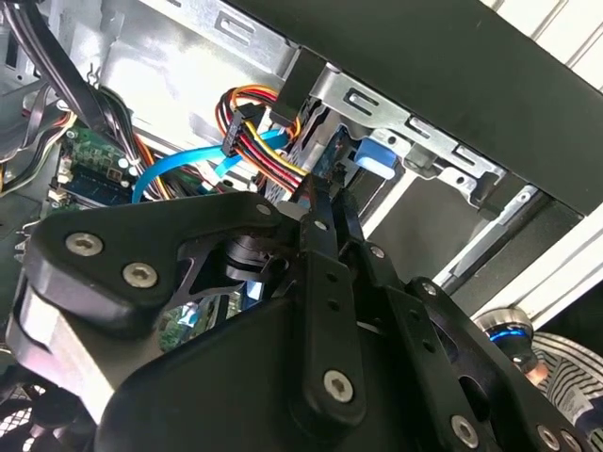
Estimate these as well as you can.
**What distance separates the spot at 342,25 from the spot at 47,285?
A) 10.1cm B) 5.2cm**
A)

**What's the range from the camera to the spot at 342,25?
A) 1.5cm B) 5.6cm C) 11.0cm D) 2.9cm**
C)

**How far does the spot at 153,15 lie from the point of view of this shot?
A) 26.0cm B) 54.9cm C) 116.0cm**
A)

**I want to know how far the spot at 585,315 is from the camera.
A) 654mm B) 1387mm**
A)

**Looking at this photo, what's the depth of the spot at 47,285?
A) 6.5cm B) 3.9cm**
A)

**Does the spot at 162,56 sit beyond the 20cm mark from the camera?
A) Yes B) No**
A)

